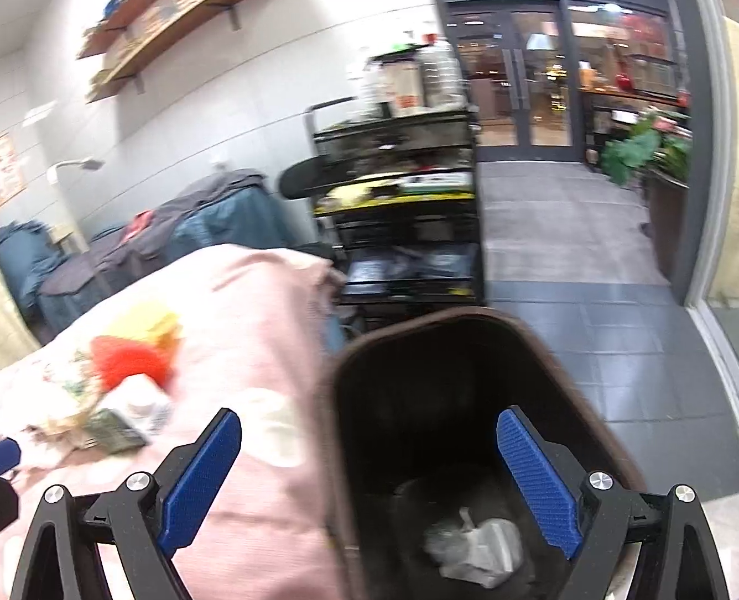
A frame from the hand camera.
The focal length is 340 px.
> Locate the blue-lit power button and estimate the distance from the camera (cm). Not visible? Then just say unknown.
unknown
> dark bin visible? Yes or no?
Yes
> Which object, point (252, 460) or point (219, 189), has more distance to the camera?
point (219, 189)
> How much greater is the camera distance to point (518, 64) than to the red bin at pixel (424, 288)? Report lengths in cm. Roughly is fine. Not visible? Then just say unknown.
unknown
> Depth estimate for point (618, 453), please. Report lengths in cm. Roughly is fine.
18
